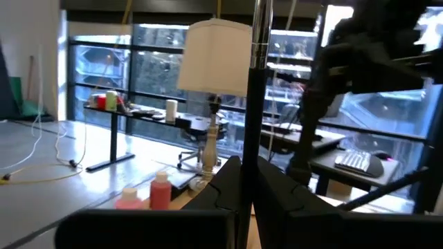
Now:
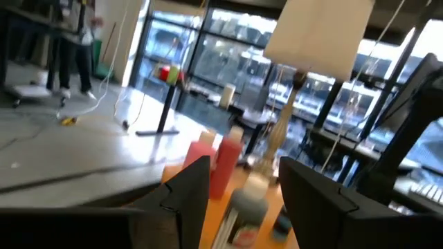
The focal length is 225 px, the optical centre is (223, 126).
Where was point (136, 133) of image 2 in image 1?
[87, 169]
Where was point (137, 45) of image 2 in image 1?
[65, 73]
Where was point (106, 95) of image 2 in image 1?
[41, 137]
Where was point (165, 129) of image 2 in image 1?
[119, 156]
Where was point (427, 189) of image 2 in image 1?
[348, 157]
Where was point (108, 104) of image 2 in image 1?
[46, 146]
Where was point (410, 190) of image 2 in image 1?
[335, 164]
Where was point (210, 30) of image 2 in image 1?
[141, 44]
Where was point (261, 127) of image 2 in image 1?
hidden
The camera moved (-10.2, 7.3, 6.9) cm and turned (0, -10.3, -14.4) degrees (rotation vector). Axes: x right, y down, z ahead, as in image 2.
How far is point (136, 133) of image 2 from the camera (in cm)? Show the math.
In image 1: (87, 169)
Lens distortion: small
Without the rotation = (87, 169) rotated by (0, 10.3, 14.4) degrees = (131, 138)
Shift in x = 131 - 136 = -5 px, too small to triangulate
Estimated depth ≈ 293.6 cm
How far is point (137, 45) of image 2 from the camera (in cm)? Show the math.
In image 1: (65, 73)
Lens distortion: small
Without the rotation = (65, 73) rotated by (0, 10.3, 14.4) degrees = (135, 49)
Shift in y = 49 - 45 = 4 px, too small to triangulate
Estimated depth ≈ 480.3 cm
